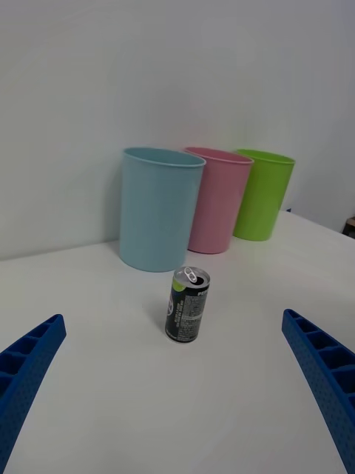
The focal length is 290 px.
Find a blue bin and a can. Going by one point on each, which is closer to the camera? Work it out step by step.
Blue bin: pixel (158, 208), depth ≈ 54.0 cm
Can: pixel (187, 304), depth ≈ 40.0 cm
Compare the depths: 40.0 < 54.0
Answer: can
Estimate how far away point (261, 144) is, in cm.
85.6
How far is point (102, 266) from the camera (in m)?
0.594
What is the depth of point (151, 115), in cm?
62.1
